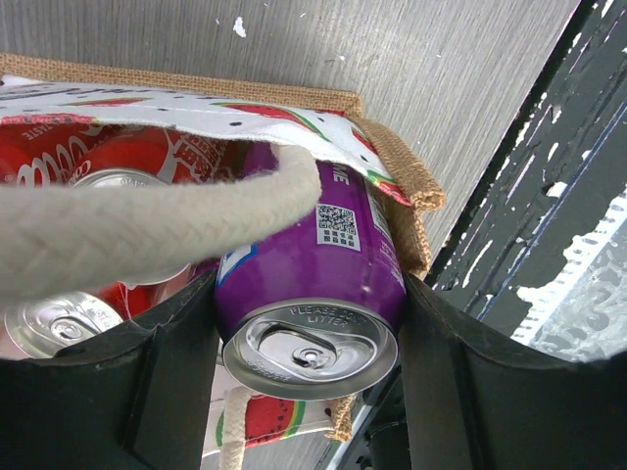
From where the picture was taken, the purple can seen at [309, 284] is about 10.0 centimetres away.
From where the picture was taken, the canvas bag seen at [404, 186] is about 12.2 centimetres away.
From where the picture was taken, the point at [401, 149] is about 15.4 centimetres away.
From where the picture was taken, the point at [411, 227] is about 13.1 centimetres away.
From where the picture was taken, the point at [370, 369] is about 12.4 centimetres away.
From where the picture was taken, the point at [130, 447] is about 7.3 centimetres away.
